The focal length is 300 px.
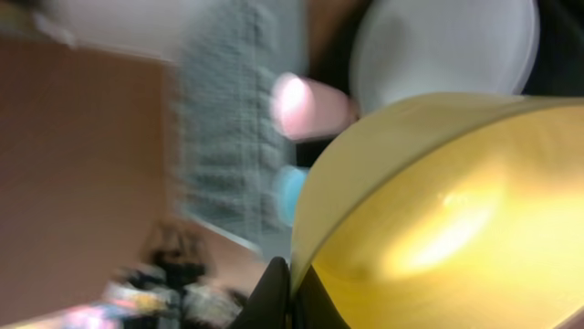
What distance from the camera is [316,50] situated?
0.470 m

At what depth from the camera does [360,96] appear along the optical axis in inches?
15.07

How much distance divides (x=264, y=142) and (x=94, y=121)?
0.714m

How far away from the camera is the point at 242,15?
0.580 meters

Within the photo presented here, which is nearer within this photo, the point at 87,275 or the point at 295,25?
the point at 295,25

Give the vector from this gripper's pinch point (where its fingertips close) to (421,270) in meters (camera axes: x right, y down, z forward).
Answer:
(0.062, 0.015, 0.043)

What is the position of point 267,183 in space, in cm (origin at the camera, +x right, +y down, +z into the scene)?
(-3.4, 3.1, 46.9)

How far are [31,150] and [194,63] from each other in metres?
0.514

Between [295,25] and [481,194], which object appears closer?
[481,194]

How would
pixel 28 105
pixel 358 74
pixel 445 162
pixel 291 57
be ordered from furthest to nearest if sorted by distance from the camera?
1. pixel 28 105
2. pixel 291 57
3. pixel 358 74
4. pixel 445 162

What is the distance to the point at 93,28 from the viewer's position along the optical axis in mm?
828

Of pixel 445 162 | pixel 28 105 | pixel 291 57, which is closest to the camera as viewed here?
pixel 445 162

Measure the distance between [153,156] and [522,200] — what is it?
1.034 m

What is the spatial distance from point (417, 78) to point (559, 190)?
0.787 ft

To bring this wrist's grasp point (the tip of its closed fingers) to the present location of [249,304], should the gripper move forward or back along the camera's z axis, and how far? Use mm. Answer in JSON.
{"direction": "back", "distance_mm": 31}

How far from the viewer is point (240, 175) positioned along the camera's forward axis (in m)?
0.664

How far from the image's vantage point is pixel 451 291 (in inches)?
5.19

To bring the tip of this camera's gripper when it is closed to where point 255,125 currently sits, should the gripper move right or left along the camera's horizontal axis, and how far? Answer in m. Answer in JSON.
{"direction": "left", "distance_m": 0.059}

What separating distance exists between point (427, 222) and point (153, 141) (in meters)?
1.017

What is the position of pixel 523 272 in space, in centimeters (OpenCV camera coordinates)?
(9.6, 4.5, 12.1)

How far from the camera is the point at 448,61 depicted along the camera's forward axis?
0.961 ft

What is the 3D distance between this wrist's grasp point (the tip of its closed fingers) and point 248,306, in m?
0.033

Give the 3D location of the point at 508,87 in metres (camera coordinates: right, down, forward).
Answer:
(0.188, -0.065, 0.251)

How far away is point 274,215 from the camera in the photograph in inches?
18.47

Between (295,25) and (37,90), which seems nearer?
(295,25)

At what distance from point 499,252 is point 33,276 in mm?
1067

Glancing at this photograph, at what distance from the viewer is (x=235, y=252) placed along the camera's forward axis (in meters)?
0.769
